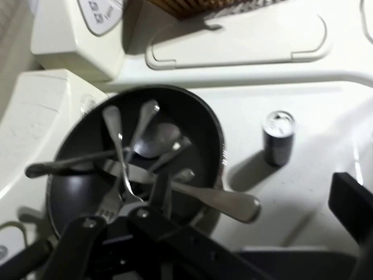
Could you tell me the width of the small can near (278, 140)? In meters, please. 0.035 meters
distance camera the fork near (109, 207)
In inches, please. 12.8 inches
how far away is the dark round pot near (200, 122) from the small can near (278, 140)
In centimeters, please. 9.7 centimeters
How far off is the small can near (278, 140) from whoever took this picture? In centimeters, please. 34.8 centimeters
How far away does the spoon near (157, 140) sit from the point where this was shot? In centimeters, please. 34.4 centimeters
